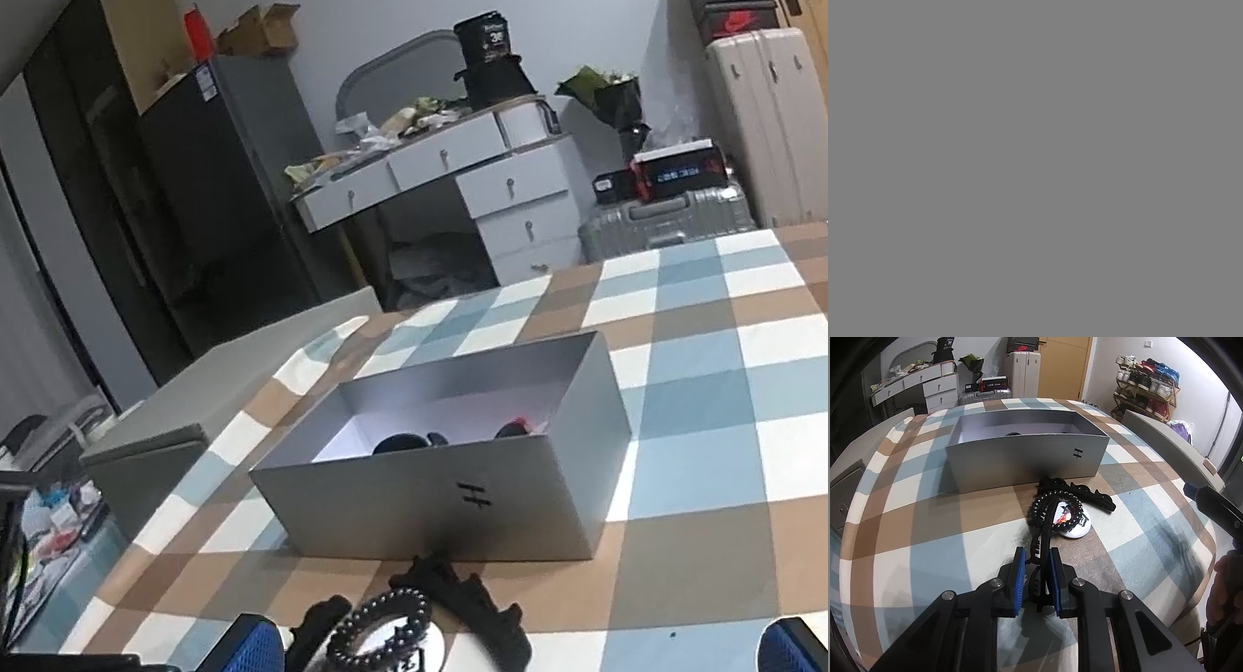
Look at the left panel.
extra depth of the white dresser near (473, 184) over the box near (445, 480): 1.567 m
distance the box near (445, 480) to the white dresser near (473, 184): 1.670 m
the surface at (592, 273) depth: 0.603 m
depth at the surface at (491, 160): 1.754 m
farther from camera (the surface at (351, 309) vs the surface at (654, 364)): the surface at (351, 309)
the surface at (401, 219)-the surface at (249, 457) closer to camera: the surface at (249, 457)
